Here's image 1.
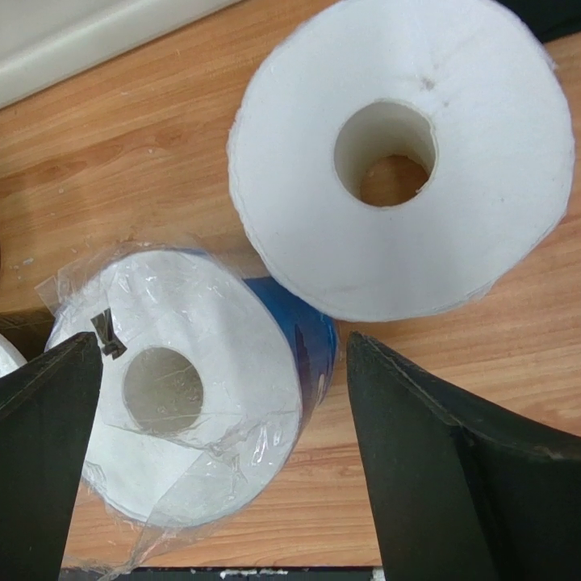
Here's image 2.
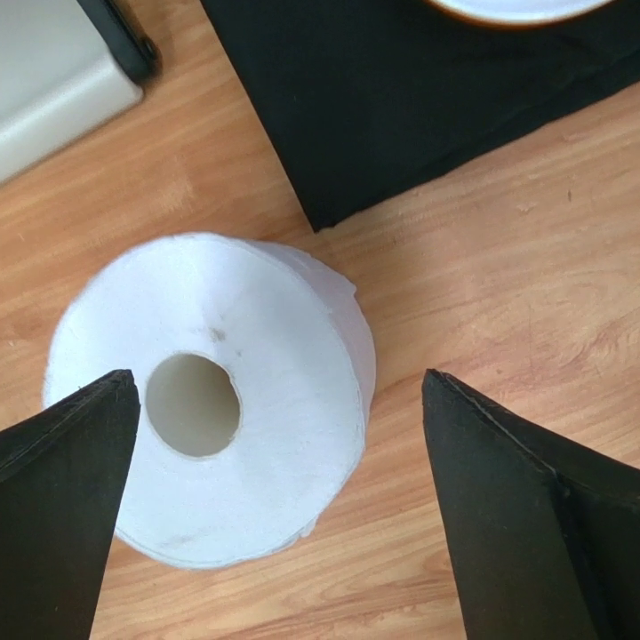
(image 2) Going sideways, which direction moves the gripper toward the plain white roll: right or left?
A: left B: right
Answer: A
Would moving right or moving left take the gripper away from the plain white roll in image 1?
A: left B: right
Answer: A
